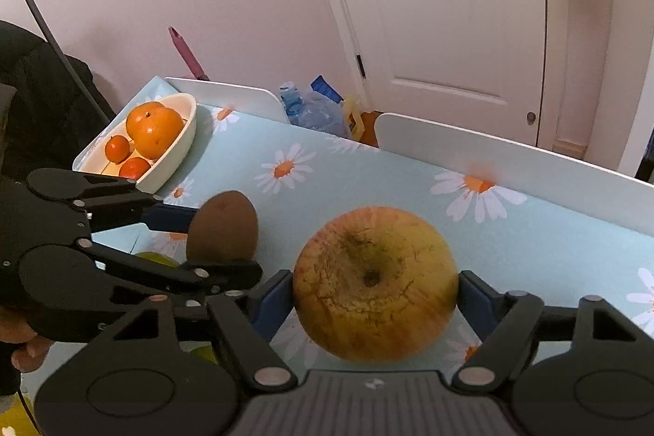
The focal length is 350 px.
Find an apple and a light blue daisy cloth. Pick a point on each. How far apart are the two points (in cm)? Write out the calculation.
Apple: pixel (374, 278), depth: about 13.5 cm
Light blue daisy cloth: pixel (299, 177), depth: about 26.4 cm
Gap in the image plane: about 7.4 cm
Depth gap = 26.4 - 13.5 = 12.9 cm
Distance = sqrt(gap in the image plane^2 + depth gap^2) = sqrt(7.4^2 + 12.9^2) = 14.9 cm
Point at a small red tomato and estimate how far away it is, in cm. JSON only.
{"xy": [118, 147], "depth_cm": 34.6}
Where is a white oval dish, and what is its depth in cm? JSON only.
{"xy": [163, 168], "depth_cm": 28.2}
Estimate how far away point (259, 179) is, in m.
0.276
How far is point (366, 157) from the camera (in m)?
0.260
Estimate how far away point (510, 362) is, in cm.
6.1
